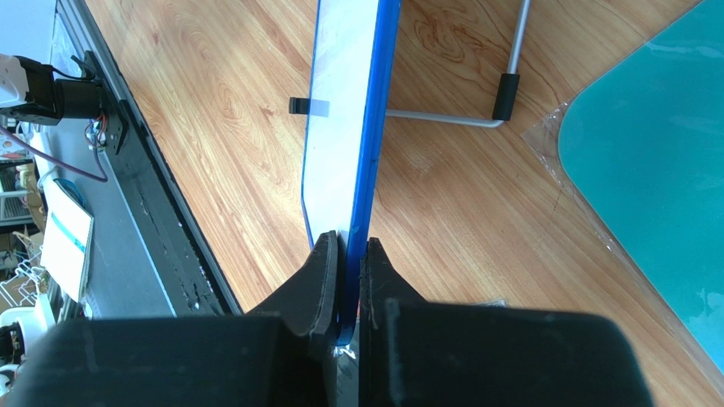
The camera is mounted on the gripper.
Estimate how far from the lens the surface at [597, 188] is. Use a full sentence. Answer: Looking through the camera, the surface at [597, 188] is about 8.2 in away.
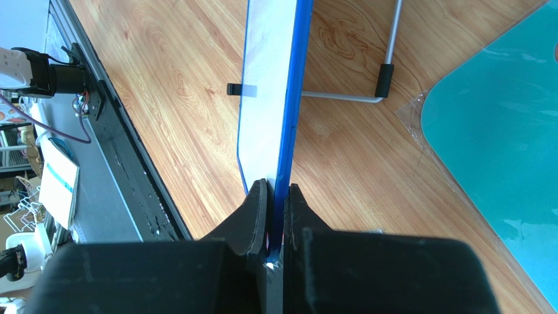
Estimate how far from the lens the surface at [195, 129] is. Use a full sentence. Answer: Looking through the camera, the surface at [195, 129] is about 16.3 in away.
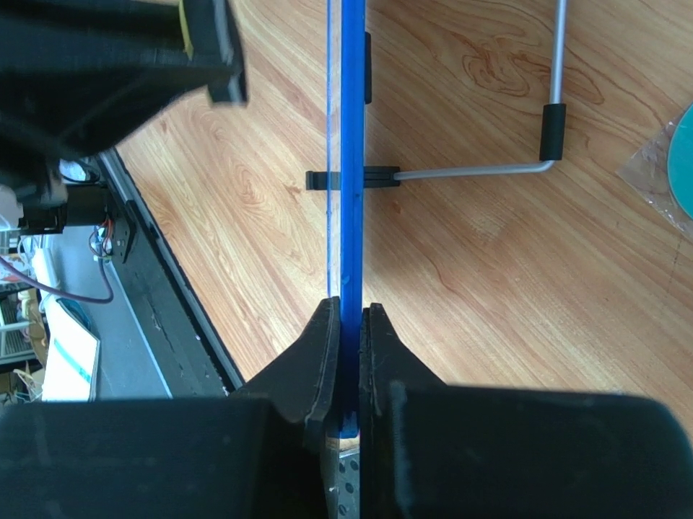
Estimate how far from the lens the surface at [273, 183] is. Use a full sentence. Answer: Looking through the camera, the surface at [273, 183] is about 16.0 in away.
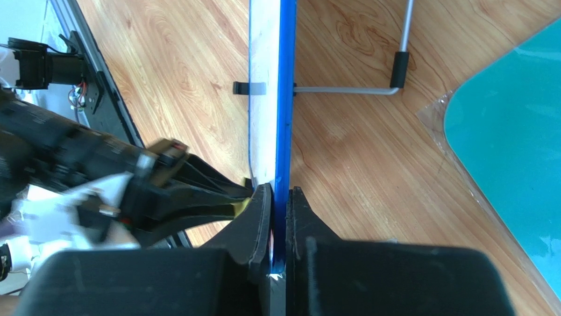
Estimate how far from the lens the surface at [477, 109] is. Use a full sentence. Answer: Looking through the camera, the surface at [477, 109] is about 8.1 in away.
